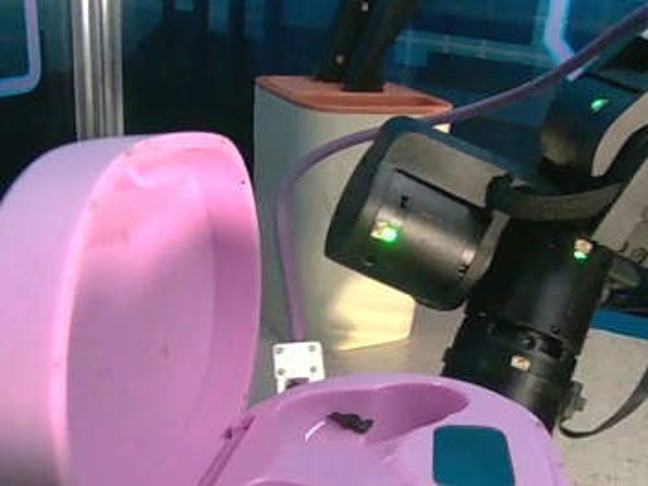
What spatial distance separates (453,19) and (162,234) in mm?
677

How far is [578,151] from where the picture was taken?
295 mm

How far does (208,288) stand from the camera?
0.308 ft

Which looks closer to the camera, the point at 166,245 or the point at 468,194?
the point at 166,245

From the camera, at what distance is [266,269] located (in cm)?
60.5

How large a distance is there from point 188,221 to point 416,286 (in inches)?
8.88

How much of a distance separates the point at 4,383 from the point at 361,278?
1.721 ft

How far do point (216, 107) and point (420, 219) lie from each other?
58.2cm

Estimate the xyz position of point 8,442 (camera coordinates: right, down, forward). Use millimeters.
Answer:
(-22, 14, 50)

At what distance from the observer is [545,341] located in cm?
30.3

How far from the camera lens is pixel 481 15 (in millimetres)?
695

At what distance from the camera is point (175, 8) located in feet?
2.66

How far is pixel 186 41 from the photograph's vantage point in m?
0.82

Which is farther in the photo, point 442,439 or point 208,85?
point 208,85

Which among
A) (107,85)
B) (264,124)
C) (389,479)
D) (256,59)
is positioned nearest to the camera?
(389,479)

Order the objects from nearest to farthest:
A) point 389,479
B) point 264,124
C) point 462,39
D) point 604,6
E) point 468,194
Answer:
point 389,479 → point 468,194 → point 264,124 → point 604,6 → point 462,39

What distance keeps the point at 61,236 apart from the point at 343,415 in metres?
0.05

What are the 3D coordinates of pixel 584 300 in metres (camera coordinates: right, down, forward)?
(0.114, 0.025, 0.307)

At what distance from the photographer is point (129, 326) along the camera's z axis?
74 millimetres

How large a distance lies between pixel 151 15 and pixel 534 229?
63.6 centimetres

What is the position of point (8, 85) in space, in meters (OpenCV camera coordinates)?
(-0.322, -0.160, 0.760)

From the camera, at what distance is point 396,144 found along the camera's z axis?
0.29 meters

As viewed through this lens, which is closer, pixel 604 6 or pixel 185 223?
pixel 185 223
